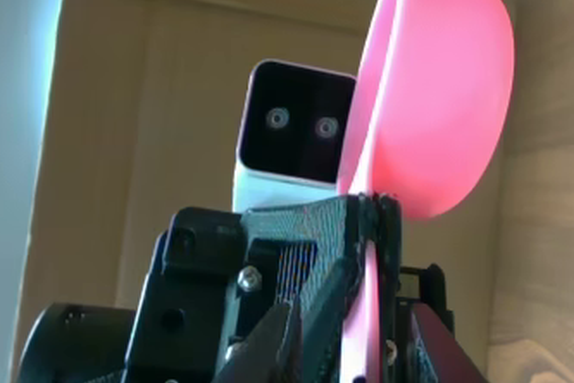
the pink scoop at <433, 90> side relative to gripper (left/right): right
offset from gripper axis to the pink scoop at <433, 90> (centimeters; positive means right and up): (1.7, 2.9)
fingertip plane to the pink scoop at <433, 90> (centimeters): 3.7
